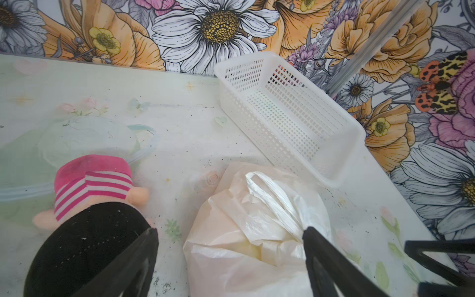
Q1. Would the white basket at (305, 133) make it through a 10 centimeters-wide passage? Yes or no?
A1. no

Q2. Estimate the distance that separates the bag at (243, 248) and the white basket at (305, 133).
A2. 38.7 centimeters

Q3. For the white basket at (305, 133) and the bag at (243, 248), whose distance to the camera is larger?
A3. the white basket

